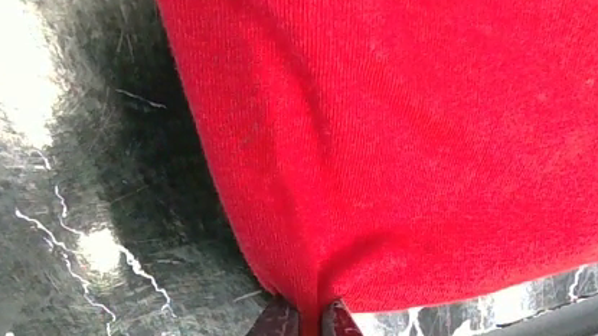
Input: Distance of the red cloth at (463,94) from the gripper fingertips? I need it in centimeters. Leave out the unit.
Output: 6.6
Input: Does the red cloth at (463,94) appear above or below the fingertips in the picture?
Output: above
